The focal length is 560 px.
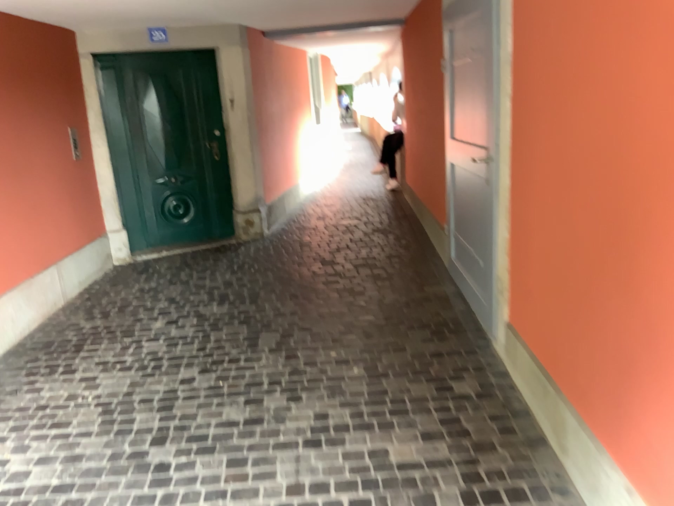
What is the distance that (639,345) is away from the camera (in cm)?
161

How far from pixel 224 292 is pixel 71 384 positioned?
155 cm

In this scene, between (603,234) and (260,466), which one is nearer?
(603,234)

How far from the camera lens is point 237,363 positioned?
3.26 metres

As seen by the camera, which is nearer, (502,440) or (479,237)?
(502,440)

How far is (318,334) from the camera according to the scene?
3584mm

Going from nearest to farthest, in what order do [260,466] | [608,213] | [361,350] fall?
[608,213], [260,466], [361,350]

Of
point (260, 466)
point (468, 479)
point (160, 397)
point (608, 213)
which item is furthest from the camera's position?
point (160, 397)

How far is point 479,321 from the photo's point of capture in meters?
3.58

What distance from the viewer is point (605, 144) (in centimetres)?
174

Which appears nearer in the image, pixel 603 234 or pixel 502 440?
pixel 603 234

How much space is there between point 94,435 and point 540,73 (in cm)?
254

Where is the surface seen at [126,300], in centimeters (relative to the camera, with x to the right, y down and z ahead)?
(-163, 37, 449)

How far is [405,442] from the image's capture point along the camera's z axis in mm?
2428

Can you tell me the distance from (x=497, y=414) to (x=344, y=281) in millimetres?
2117

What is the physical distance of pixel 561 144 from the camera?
211cm

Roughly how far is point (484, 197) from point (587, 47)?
1504mm

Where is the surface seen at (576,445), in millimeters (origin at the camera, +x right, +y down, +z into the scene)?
(906, 709, 2084)

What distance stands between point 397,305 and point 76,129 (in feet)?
9.95

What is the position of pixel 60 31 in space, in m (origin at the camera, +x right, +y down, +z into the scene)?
(-2.06, -1.68, 4.29)

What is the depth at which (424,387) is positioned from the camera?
2863mm

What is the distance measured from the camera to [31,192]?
12.9ft

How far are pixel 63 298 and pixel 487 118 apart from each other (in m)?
3.31
